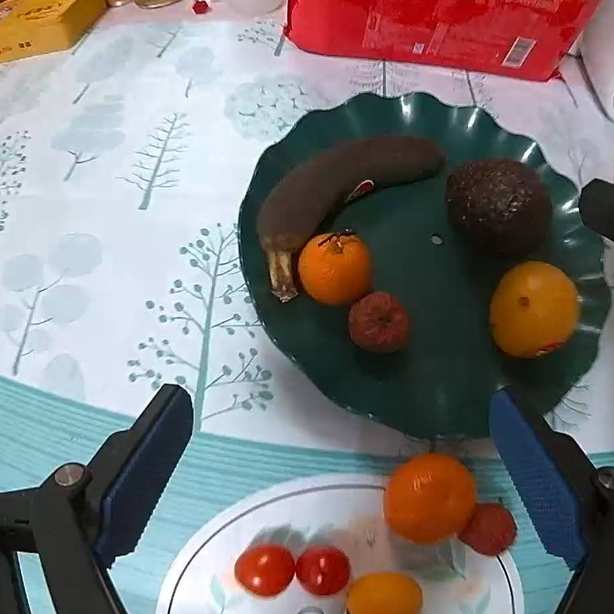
Q1. Compared with the dark avocado, is the kumquat on the right or the left in the picture?
a. right
b. left
A1. b.

Q2. Direction in the image for moving the kumquat to the dark avocado? Select up or down.
a. down
b. up
A2. b.

Q3. To reach the dark avocado, does the blackened banana need to go left or right, judging by the image?
a. right
b. left
A3. a.

Q4. Looking through the camera, how would the mandarin located at (x=334, y=268) have to move, left/right, up/down and forward/back, to end up at the yellow tin located at (x=32, y=22)?
a. 0.331 m to the left, 0.275 m down, 0.085 m forward
b. 0.331 m to the left, 0.275 m up, 0.085 m forward
c. 0.331 m to the right, 0.275 m down, 0.085 m forward
d. 0.331 m to the right, 0.275 m up, 0.085 m forward
A4. b.

